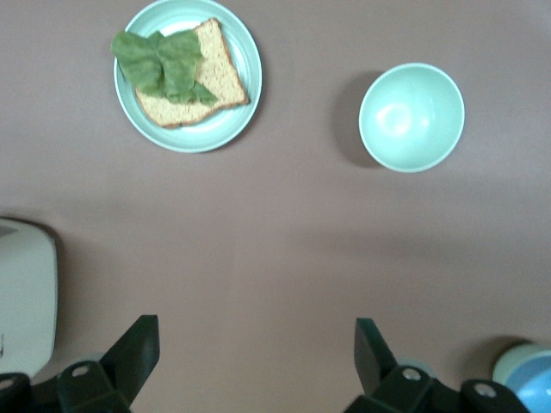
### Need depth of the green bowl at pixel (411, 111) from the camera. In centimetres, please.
46.3 cm

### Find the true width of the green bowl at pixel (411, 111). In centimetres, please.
13.3 cm

